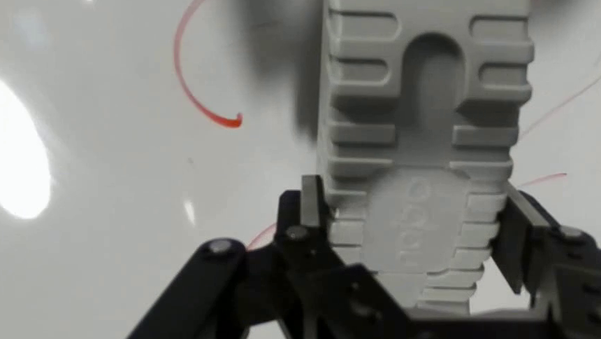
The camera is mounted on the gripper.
[request] Checking: how far is pixel x=397, y=222 from the grey whiteboard eraser at x=421, y=133, in cm?
[reply] 2.9 cm
[request] What depth would a depth sensor at the camera report for pixel x=530, y=265, in cm?
[reply] 13.7 cm
[request] Which is farther out, pixel x=583, y=245 or pixel x=412, y=188?
[reply] pixel x=412, y=188
